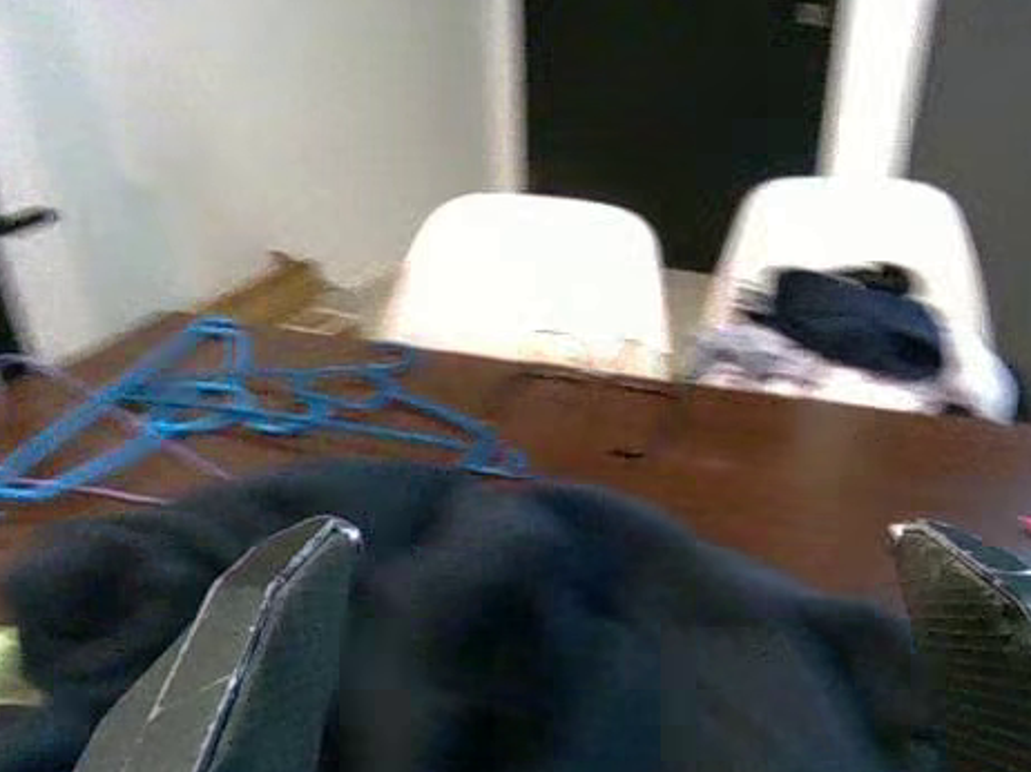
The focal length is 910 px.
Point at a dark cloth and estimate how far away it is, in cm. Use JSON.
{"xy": [849, 322], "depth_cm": 95.4}
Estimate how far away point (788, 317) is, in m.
0.995
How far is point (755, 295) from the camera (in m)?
1.059
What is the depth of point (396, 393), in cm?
75.0
